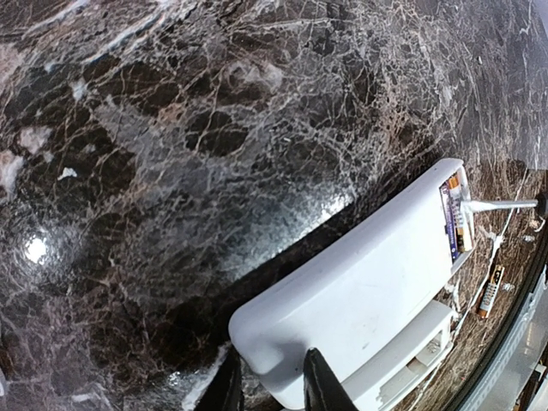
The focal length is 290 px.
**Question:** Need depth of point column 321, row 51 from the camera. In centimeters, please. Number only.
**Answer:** 10.2

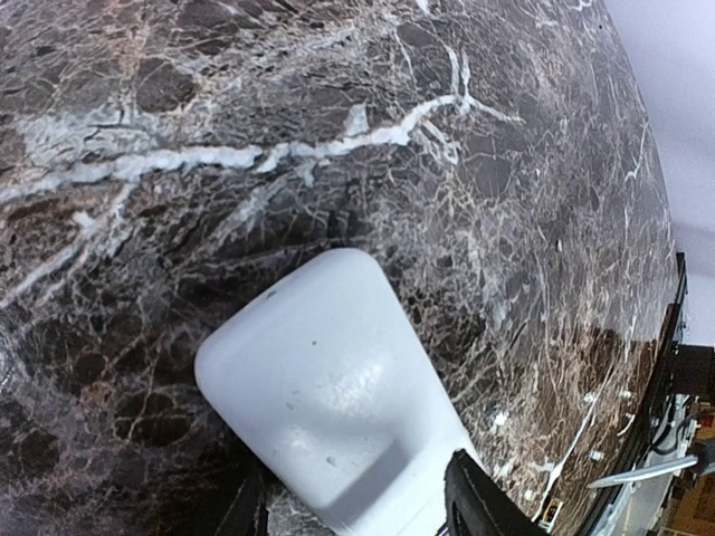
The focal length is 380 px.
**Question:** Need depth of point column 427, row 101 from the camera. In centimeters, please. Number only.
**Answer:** 13.2

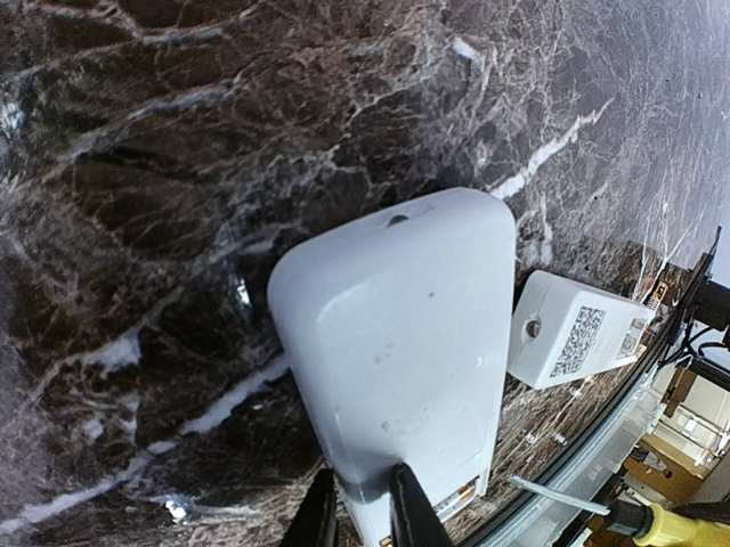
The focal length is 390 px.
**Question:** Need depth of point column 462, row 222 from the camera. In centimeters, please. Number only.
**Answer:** 7.0

